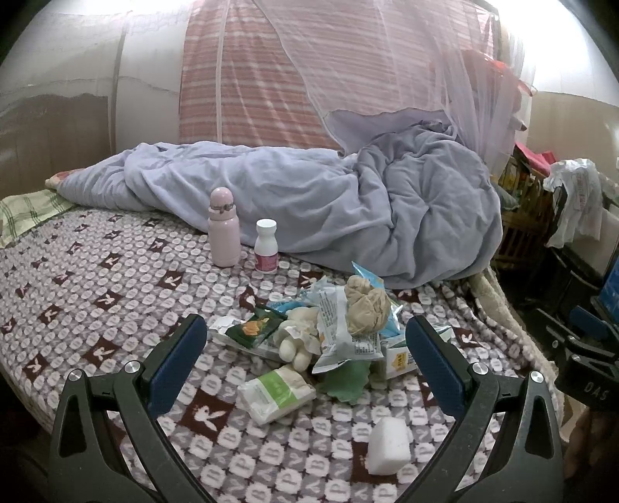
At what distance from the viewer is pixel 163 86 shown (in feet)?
3.80

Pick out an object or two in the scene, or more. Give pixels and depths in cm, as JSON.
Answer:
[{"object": "green-and-white tissue pack", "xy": [276, 393], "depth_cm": 23.0}, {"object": "rumpled lilac duvet", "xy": [348, 217], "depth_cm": 43.7}, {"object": "crumpled beige wad", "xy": [365, 310], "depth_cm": 25.2}, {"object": "pink flask", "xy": [223, 228], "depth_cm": 45.0}, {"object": "silver snack wrapper", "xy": [340, 329], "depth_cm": 26.3}, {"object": "small white bottle", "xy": [266, 248], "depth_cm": 46.6}]

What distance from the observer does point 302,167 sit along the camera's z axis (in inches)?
20.32

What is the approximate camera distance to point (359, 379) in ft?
0.85

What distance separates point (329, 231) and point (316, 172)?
14.1cm

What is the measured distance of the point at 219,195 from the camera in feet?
1.41

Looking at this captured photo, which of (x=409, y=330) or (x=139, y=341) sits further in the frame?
(x=139, y=341)

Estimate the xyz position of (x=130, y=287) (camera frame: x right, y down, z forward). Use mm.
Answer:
(-352, 69, 379)

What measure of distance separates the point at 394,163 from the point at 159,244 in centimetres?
61.5

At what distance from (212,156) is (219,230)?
15.08 inches

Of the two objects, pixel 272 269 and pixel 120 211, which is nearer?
pixel 272 269

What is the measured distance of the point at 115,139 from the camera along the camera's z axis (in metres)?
1.32

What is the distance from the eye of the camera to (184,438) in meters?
0.17

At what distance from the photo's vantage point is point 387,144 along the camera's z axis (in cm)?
54.6

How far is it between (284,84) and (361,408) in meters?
1.58

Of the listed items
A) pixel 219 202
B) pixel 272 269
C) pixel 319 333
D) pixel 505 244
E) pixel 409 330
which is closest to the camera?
pixel 409 330

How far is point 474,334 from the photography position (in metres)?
0.34

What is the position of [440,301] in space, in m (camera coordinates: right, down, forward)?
(0.268, 0.096, 0.418)
